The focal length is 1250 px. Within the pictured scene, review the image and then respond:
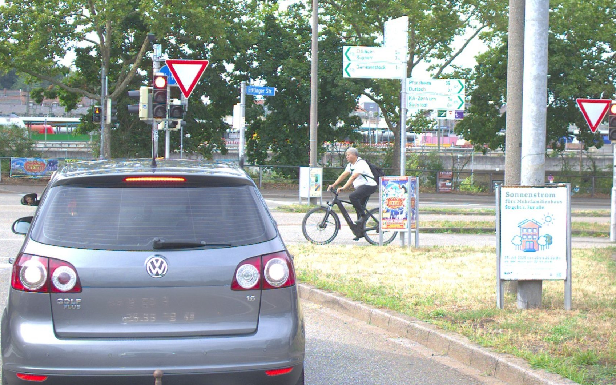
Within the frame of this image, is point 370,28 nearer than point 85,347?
No

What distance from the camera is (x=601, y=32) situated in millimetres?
50320

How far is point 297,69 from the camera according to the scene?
46.5m

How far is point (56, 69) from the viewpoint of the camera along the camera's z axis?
143 feet

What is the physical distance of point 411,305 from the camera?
1206cm

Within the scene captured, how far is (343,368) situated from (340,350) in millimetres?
890

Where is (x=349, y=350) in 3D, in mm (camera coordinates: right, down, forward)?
(337, 1293, 10243)

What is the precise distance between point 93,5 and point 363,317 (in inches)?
1413

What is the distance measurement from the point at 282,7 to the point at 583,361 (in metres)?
41.8

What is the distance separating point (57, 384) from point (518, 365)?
3.60 m

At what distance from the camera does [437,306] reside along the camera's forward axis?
11.8 m

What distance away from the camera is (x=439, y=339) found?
33.5ft

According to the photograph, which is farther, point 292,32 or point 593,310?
point 292,32

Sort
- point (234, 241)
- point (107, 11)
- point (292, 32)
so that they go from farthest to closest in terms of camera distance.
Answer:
point (292, 32)
point (107, 11)
point (234, 241)

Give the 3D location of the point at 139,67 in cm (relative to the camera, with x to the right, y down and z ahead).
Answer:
(-618, -457, 4564)

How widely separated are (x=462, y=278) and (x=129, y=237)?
7.61m

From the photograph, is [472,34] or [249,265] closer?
[249,265]

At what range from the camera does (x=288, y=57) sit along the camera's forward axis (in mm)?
47833

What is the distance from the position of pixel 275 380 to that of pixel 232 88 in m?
41.5

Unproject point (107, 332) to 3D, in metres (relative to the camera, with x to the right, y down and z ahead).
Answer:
(-1.06, 0.74, 6.59)

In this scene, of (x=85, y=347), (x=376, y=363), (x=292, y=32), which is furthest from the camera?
(x=292, y=32)

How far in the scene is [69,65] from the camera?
4801cm

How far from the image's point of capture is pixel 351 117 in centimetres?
4777
